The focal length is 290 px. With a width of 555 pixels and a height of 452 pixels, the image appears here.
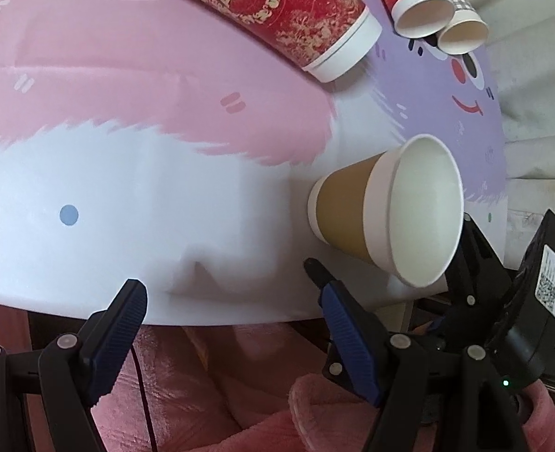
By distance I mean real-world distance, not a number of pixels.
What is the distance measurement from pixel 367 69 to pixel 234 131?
0.519 ft

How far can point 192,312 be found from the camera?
0.647 feet

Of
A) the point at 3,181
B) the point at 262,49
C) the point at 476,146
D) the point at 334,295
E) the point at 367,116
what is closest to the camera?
the point at 334,295

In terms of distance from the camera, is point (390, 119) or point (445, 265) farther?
point (390, 119)

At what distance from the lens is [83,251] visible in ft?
0.537

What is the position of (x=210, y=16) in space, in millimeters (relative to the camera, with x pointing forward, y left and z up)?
(184, 49, 170)

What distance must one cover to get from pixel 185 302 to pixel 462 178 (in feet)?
1.163

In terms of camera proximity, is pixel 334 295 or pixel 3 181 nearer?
pixel 334 295

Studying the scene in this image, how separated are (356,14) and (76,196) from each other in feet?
0.745

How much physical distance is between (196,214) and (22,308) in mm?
158

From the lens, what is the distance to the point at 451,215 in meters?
0.162

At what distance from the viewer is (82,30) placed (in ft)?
0.472

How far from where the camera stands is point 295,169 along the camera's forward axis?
0.221 meters

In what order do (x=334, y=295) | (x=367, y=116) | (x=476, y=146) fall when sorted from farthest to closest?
(x=476, y=146)
(x=367, y=116)
(x=334, y=295)

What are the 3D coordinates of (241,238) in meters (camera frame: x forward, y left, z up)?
(0.207, 0.026, -0.009)

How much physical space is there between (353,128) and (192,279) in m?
0.184

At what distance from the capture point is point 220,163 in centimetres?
19.7

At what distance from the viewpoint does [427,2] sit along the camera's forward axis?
0.707 feet

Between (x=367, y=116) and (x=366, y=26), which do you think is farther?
(x=367, y=116)

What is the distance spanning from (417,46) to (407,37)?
0.072 feet

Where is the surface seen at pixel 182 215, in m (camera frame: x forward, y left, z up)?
(0.190, 0.065, 0.007)

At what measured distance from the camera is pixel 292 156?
0.219 metres

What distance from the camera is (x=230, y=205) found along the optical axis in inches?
7.97
